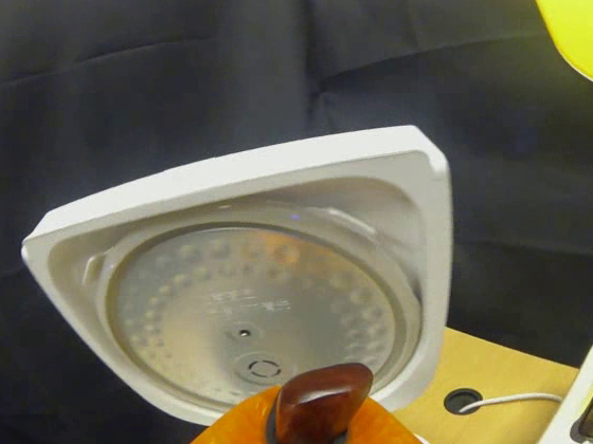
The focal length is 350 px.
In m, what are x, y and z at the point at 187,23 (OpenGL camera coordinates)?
(-0.220, 0.462, -0.556)

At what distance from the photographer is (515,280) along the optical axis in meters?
0.44

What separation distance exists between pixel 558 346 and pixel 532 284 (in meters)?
0.14

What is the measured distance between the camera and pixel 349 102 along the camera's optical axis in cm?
54.7

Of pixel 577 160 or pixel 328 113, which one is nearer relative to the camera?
pixel 577 160

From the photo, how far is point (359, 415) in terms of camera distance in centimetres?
10.1

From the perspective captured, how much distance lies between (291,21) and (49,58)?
0.48m

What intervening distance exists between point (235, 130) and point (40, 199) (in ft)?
1.31

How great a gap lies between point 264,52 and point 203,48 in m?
0.13

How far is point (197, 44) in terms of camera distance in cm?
57.4

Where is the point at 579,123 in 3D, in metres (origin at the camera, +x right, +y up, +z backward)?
(0.378, 0.162, -0.321)

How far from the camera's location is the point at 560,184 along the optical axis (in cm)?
36.7

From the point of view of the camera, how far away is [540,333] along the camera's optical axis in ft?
1.36

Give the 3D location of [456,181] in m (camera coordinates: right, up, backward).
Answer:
(0.246, 0.074, -0.481)

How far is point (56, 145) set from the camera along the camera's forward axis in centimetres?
50.8

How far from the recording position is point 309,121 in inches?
23.77

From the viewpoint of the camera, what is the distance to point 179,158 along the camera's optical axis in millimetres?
622

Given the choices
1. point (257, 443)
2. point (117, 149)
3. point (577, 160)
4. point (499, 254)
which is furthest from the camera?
point (117, 149)

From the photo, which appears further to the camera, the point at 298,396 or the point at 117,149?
the point at 117,149

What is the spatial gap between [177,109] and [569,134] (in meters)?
0.66

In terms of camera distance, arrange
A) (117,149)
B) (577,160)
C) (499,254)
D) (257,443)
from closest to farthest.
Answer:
1. (257,443)
2. (577,160)
3. (499,254)
4. (117,149)

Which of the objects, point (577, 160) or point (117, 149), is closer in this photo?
point (577, 160)

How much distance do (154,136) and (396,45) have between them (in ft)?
1.54
